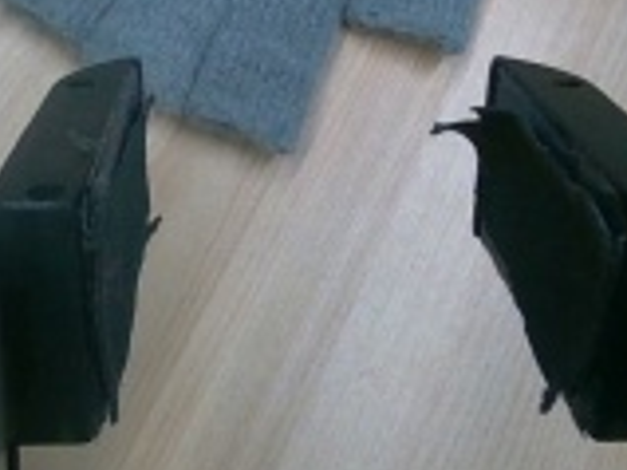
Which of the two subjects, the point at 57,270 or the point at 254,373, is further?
the point at 254,373

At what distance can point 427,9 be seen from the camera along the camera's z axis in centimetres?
19.2

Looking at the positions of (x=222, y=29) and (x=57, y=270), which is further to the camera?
(x=222, y=29)

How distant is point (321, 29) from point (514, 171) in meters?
0.099

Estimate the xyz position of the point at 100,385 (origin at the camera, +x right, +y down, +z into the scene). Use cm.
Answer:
(-2.1, 1.5, 8.6)

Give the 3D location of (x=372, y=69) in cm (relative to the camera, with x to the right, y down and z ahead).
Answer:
(1.3, -3.8, 19.3)

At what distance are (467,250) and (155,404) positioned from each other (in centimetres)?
7.5

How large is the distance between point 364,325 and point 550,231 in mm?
96

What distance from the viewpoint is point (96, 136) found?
3.58 inches

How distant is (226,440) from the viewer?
177mm

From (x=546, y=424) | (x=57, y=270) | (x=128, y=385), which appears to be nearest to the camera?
(x=57, y=270)

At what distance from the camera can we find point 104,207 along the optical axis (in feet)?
0.283

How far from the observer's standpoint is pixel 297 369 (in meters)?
0.182

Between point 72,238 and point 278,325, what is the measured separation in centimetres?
10.5

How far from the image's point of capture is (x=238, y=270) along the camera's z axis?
18.1 cm

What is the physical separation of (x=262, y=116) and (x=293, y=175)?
0.015 m

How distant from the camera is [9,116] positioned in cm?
17.2

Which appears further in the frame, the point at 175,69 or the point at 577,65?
the point at 577,65

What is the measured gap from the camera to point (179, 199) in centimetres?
17.9

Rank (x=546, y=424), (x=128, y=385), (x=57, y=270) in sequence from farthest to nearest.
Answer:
1. (x=546, y=424)
2. (x=128, y=385)
3. (x=57, y=270)

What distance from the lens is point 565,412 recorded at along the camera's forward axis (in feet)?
0.638

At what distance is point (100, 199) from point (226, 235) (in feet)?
0.318

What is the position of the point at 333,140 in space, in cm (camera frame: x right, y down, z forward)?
(0.4, -2.1, 18.9)
